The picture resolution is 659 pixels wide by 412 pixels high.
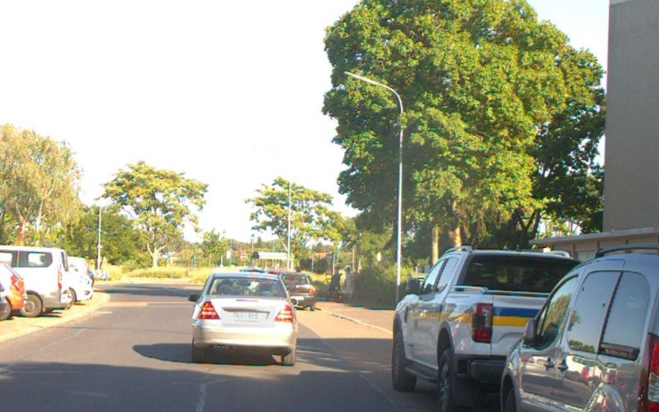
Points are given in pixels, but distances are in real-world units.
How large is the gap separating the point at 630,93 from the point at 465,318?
1857 inches

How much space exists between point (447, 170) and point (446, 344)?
34941 mm

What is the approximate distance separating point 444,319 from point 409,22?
3606cm

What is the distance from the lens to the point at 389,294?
4916 cm

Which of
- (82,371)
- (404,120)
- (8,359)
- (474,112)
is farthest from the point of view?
(474,112)

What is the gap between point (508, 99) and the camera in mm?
46989

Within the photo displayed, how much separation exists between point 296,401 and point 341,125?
37.8m

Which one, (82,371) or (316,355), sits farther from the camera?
(316,355)

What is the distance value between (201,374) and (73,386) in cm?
239

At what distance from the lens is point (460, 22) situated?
175ft

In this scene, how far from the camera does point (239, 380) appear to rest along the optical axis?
634 inches

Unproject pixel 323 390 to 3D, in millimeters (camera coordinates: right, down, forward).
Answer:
(-76, 2317, 15382)

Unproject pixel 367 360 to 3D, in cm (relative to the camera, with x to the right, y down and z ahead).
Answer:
(66, 261, 2081)

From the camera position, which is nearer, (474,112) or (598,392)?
(598,392)

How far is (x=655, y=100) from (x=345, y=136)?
1572cm

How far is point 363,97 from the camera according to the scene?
48566mm

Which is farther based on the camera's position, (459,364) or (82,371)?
(82,371)

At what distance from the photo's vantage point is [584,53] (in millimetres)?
78301

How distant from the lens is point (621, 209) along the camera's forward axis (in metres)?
57.0

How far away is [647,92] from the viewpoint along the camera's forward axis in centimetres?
5621

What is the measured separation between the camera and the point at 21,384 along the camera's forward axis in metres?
15.1

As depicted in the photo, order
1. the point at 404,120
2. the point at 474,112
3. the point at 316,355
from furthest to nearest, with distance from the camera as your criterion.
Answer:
the point at 474,112 → the point at 404,120 → the point at 316,355

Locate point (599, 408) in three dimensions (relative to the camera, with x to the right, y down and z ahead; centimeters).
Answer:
(165, 118, 729)
